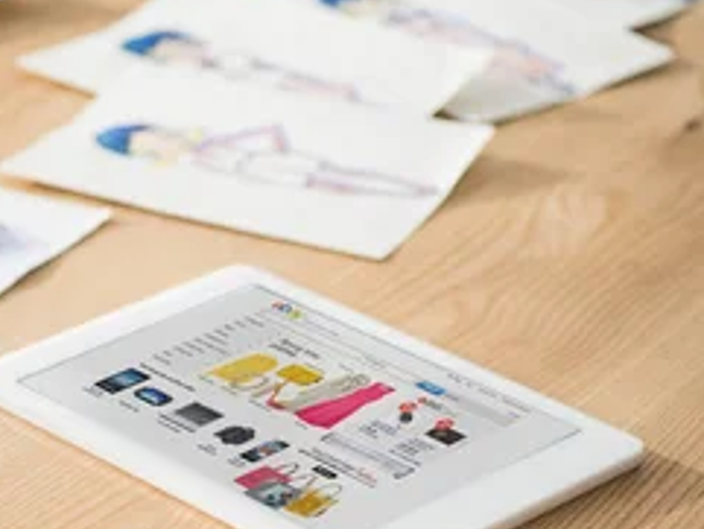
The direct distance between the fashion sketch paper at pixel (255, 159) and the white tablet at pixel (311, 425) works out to 0.7 ft.
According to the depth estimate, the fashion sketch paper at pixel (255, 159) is 4.7 ft from the camera.
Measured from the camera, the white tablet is 4.1 ft away.
